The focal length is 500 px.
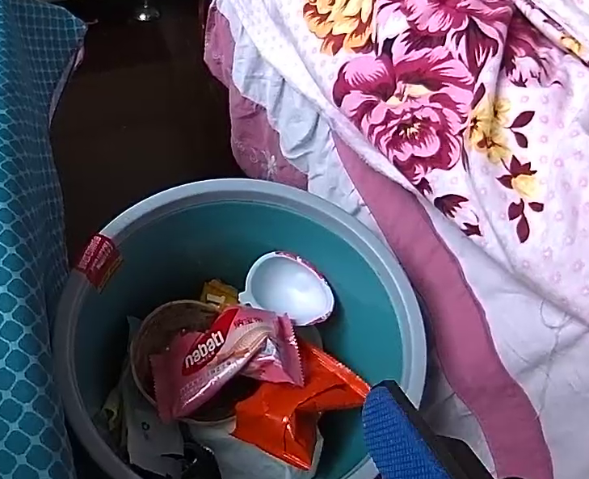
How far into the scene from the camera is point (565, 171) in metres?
0.25

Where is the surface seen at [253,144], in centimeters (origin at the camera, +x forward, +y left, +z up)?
(66.5, 5.3, 12.7)

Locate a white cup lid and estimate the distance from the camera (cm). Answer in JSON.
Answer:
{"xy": [287, 287], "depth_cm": 40.0}

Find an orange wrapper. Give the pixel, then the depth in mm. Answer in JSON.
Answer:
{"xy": [291, 409], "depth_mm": 311}

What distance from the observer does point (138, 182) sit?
965 mm

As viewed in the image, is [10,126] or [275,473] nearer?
[10,126]

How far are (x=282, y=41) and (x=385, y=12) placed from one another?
16.7cm

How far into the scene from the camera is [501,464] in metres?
0.31

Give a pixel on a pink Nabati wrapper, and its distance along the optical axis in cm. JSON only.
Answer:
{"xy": [210, 361], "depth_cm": 34.0}

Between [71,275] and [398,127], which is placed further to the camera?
[398,127]

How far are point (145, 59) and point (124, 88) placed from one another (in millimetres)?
120

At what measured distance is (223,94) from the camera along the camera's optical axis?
3.669 feet

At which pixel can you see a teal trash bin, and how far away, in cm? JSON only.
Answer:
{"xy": [396, 287], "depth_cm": 33.2}

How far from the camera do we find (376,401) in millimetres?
116

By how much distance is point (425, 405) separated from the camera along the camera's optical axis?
14.49 inches

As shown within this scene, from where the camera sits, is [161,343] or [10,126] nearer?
[10,126]

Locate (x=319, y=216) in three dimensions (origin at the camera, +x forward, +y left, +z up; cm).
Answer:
(36.0, -1.8, 1.6)

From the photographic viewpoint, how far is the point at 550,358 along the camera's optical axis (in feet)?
0.86

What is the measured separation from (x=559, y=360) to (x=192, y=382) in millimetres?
242

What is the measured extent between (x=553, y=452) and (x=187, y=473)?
26.1 cm

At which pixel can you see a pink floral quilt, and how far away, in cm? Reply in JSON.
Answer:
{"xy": [532, 70], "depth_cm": 29.4}

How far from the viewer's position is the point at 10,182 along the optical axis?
261 mm
